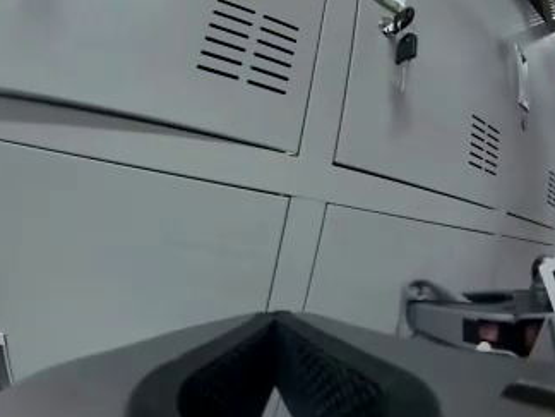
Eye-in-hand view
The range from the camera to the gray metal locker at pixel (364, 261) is 21.1 centimeters.
